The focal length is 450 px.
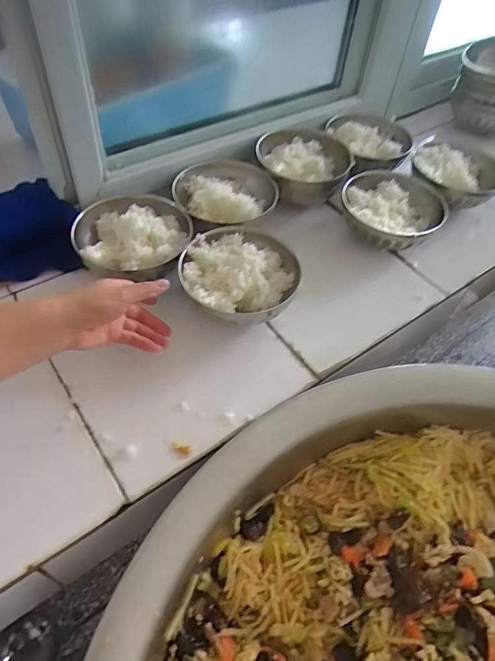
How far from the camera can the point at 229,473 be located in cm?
46.3

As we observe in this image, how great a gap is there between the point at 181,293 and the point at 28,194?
257 mm

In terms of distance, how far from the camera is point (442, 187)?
2.439 feet

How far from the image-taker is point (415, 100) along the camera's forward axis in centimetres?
97.7

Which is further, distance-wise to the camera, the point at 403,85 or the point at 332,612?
the point at 403,85

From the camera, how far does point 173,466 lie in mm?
465

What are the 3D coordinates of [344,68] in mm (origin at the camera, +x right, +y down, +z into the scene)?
(174, -472, 812)

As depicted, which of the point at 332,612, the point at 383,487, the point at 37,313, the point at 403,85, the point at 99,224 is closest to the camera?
the point at 37,313

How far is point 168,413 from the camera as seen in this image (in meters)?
0.504

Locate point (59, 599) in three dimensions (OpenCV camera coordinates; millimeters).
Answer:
(-478, 684, 1146)

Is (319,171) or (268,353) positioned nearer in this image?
(268,353)

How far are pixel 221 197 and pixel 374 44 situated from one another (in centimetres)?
43.3

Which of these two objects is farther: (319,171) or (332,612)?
(319,171)

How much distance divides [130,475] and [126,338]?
0.489ft

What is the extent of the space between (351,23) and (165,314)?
605 millimetres

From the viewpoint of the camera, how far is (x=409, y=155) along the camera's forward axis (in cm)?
77.9

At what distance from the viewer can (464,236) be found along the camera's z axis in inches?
31.04

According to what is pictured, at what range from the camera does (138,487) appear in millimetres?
450

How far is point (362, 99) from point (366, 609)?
82.6cm

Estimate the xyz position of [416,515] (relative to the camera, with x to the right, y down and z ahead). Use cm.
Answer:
(18.9, 20.7, 50.3)

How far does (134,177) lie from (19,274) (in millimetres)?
211

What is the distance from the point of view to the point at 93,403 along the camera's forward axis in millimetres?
519

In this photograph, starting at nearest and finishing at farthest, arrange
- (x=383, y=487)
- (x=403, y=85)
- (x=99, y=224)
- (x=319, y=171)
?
(x=383, y=487)
(x=99, y=224)
(x=319, y=171)
(x=403, y=85)
